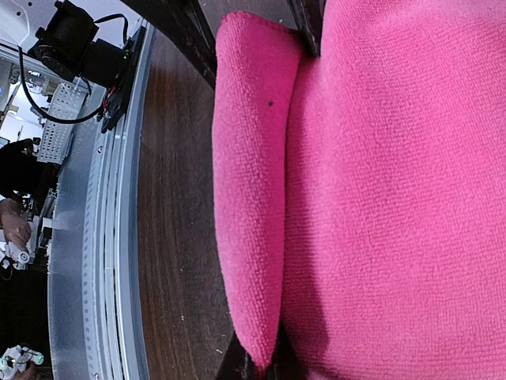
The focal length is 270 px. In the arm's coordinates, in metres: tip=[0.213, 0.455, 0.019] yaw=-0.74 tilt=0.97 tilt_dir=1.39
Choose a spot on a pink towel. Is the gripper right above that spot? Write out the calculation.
Pink towel: at (360, 154)
Where the gripper would land: (261, 332)
Offset right in the picture ~ 0.048 m
Offset up in the picture ~ 0.053 m
Picture right, in the arm's axes = (cos(yaw), sin(yaw)) = (cos(-0.74), sin(-0.74)) = (0.738, -0.674)
Picture up, in the arm's axes = (-sin(yaw), cos(yaw)) = (0.674, 0.738)
Move = offset right * picture right + offset up * picture up = 0.048 * (0.738, -0.674) + 0.053 * (0.674, 0.738) = (0.071, 0.007) m
Goal = tip + move = (0.213, 0.455) + (0.071, 0.007) = (0.284, 0.462) m
Distance to move = sqrt(0.071**2 + 0.007**2) = 0.071 m
Lined up (within 0.02 m)? 0.071 >= 0.02, so no
